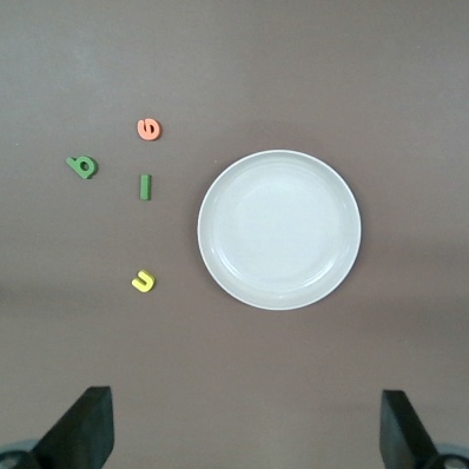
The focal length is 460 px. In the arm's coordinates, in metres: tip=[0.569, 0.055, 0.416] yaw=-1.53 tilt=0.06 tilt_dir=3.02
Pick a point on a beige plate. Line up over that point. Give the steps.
Beige plate: at (278, 230)
Going straight down, the gripper lands at: (272, 224)
Offset right in the picture ~ 0.008 m
Offset up in the picture ~ -0.008 m
Picture right, in the arm's axes = (cos(yaw), sin(yaw)) = (cos(-1.53), sin(-1.53)) = (0.041, -0.999)
Picture up, in the arm's axes = (-sin(yaw), cos(yaw)) = (0.999, 0.041)
Move = offset right * picture right + offset up * picture up = 0.008 * (0.041, -0.999) + (-0.008) * (0.999, 0.041) = (-0.008, -0.008) m
Goal = tip + move = (0.569, 0.055) + (-0.008, -0.008) = (0.561, 0.047) m
Distance to move = sqrt((-0.008)**2 + (-0.008)**2) = 0.011 m
Already lined up (within 0.02 m)? 0.011 < 0.02, so yes
